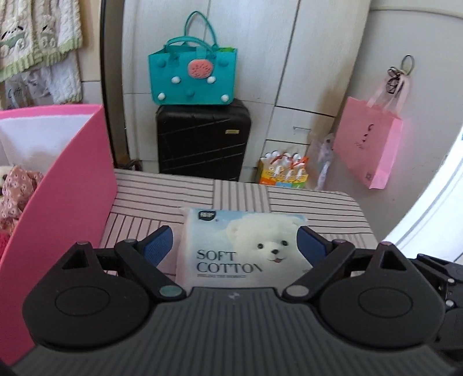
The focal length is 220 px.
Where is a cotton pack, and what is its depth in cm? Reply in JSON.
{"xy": [225, 248], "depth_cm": 18.7}
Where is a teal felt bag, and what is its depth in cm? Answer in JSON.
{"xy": [185, 73], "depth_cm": 64.4}
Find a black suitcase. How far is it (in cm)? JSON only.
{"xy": [201, 141], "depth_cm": 77.0}
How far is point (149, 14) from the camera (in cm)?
61.3
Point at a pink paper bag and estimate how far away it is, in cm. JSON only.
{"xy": [367, 140], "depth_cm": 65.2}
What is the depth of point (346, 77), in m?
0.843
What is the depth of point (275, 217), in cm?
22.1
